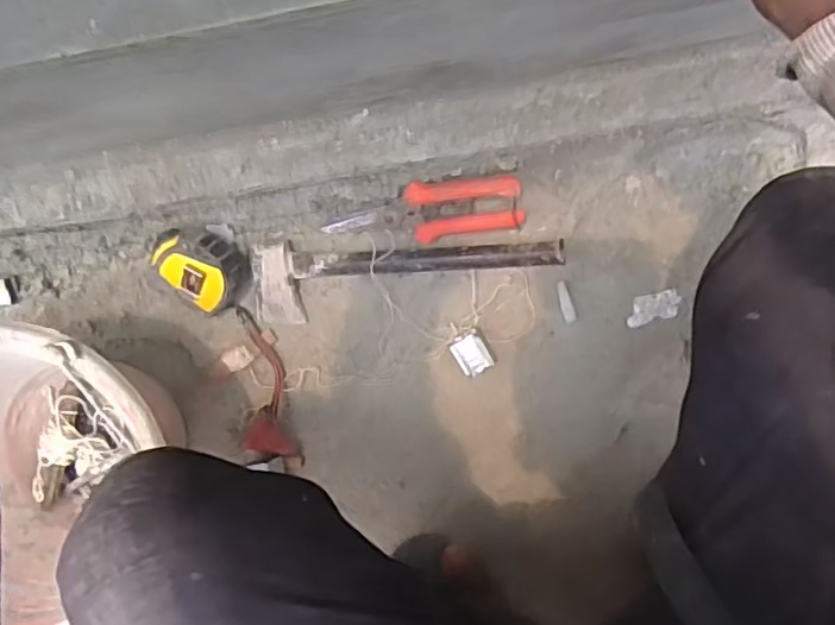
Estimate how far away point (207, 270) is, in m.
0.585
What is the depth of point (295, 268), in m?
0.570
